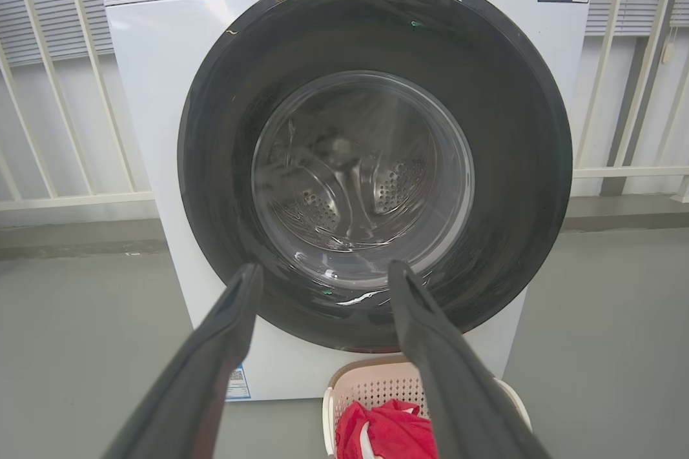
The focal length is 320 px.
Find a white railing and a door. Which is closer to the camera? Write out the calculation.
White railing: at (39, 201), depth: about 133.2 cm
Door: at (524, 157), depth: about 39.2 cm
Comparison: 39.2 < 133.2
Closer: door
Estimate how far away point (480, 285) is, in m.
0.464
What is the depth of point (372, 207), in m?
0.504
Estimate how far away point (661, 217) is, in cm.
123.7
